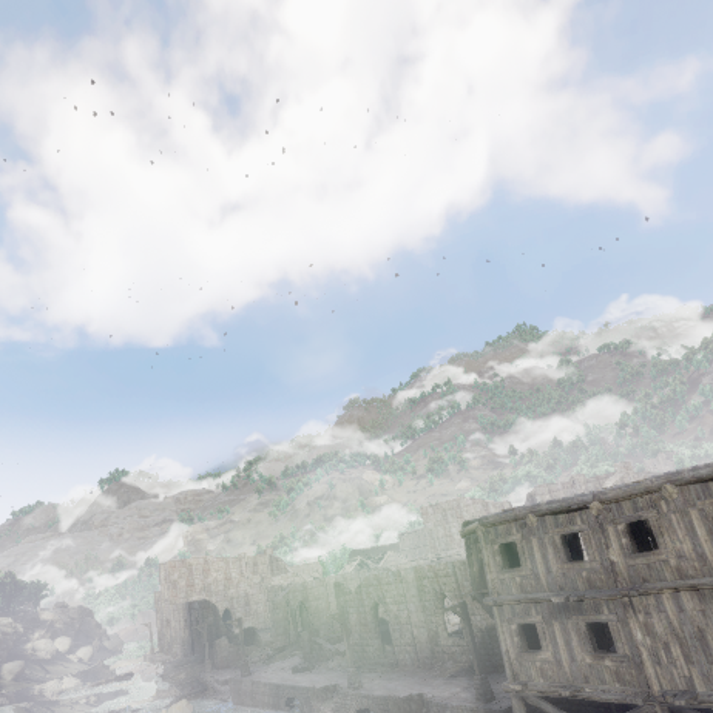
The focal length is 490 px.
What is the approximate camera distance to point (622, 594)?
1465 cm

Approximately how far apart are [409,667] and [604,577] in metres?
23.6

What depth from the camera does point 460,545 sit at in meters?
54.4

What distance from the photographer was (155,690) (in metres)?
51.5

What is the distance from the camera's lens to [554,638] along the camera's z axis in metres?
15.8

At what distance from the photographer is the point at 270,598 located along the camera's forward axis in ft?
233

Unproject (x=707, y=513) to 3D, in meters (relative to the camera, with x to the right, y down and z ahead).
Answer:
(9.59, 4.48, 13.74)

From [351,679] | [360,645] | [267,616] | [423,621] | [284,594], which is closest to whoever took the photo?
[351,679]

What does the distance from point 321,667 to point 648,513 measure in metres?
32.8

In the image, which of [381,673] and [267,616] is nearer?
[381,673]

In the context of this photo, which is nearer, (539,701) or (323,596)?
(539,701)

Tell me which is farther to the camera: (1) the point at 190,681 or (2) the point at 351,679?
(1) the point at 190,681

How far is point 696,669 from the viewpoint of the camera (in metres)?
13.0

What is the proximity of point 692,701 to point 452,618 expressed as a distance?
115 ft

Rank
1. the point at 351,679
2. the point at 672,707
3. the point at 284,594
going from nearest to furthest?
the point at 672,707 → the point at 351,679 → the point at 284,594

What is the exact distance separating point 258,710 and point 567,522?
103 feet

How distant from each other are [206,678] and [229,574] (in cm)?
2584

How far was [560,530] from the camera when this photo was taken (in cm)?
1641

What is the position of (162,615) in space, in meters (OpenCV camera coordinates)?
(-28.82, 38.96, 67.49)

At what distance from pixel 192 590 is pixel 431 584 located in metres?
48.8

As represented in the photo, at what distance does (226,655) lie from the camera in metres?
48.2

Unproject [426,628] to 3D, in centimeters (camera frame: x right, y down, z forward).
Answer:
(474, 1891, 3202)

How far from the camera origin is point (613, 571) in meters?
15.1
